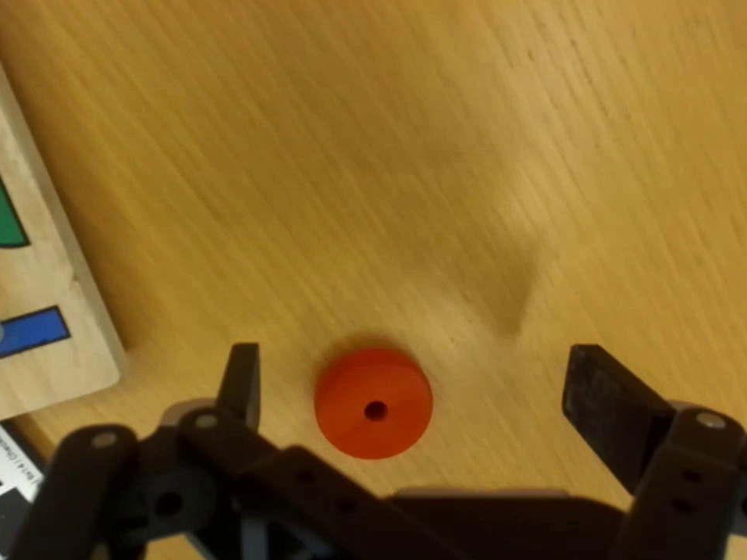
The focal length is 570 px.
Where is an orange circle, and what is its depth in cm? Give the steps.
Location: (371, 391)
Endpoints: (314, 404), (432, 404)
Size in the image = 432 - 314 = 118 px
Physical size ~ 3.6 cm
Distance = focal length * physical size / size in the image = 570 * 3.6 / 118 = 17.4 cm
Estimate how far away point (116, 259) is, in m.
0.167
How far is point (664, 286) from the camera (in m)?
0.177
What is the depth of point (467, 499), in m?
0.095
